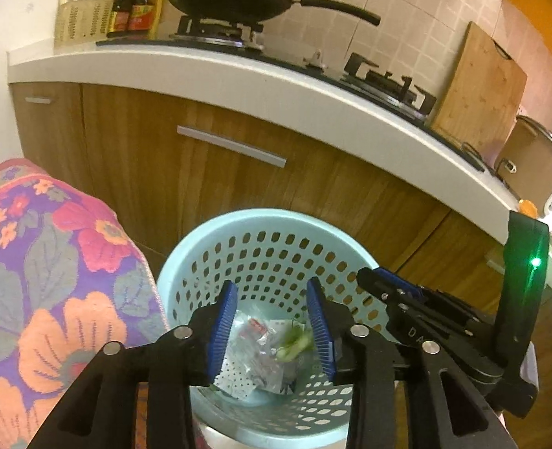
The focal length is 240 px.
> Along the viewing direction, how far away is point (375, 235)?
[a] 319 mm
[b] 152 mm
[a]
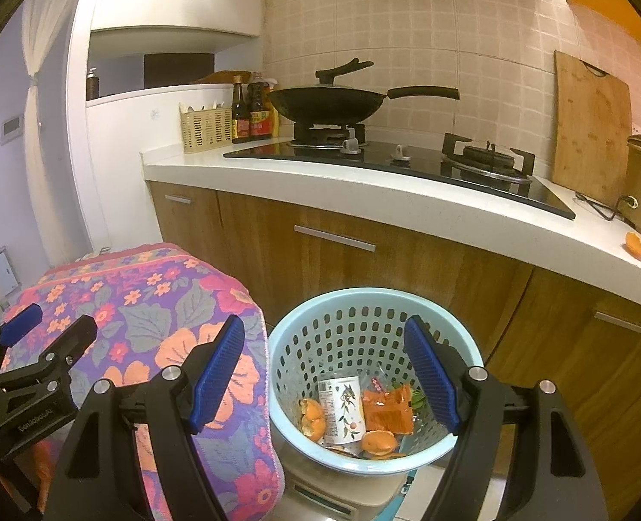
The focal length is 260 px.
> Along the viewing direction, how far away is point (309, 443)?
[a] 202 mm
[b] 394 mm
[a]
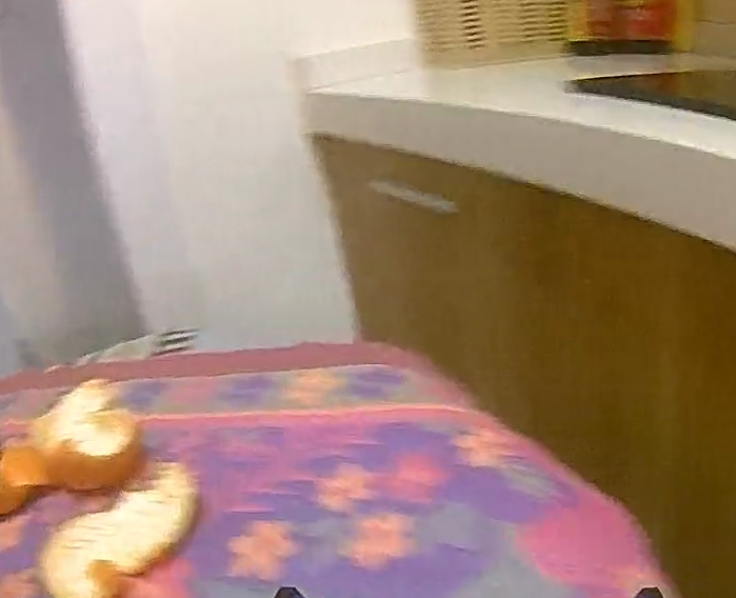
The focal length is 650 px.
> Along the viewing direction, how far away is point (716, 84)?
[a] 55 mm
[b] 225 mm
[c] 456 mm
[d] 111 mm
[c]
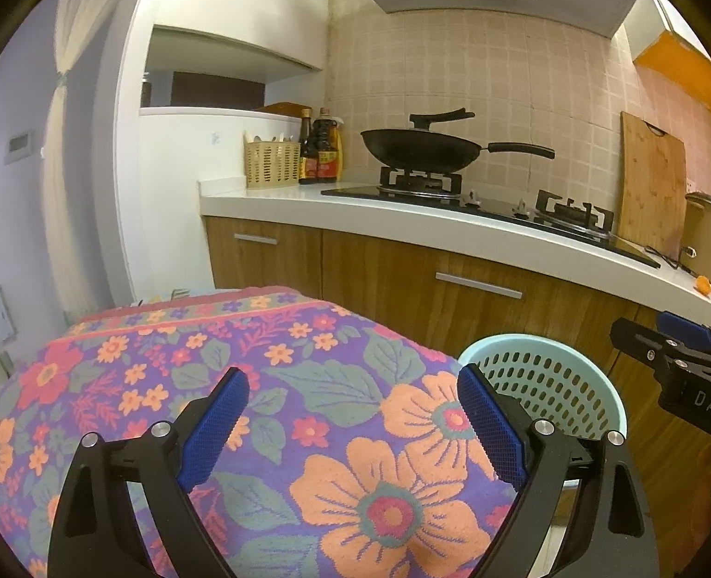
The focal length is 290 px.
> Along the viewing direction, how far away is point (550, 429)?
[a] 39 mm
[b] 63 mm
[b]
